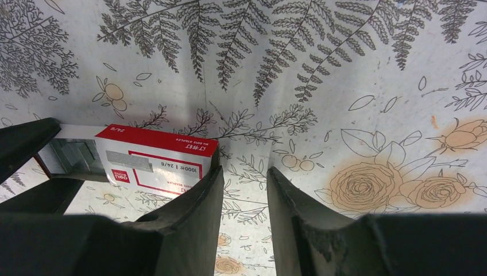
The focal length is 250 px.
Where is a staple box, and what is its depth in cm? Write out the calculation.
Location: (156, 162)
Endpoints: (98, 153), (208, 171)
Span in pixels = √((208 − 98)² + (171 − 153)²) = 111 px
Actual span ≈ 6.5 cm
Distance = focal length × actual span ÷ span in pixels = 250 × 6.5 ÷ 111 = 14.6 cm
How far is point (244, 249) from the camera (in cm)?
20.3
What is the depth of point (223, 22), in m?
0.11
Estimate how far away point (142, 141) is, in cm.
13.5
